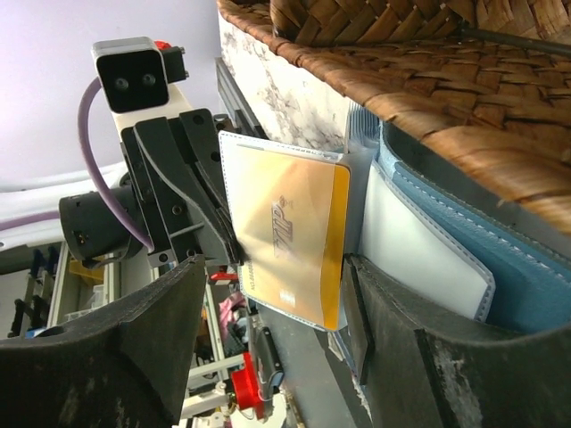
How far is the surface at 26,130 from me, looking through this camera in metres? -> 0.665
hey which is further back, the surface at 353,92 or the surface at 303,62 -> surface at 303,62
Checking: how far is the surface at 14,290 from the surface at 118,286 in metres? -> 0.725
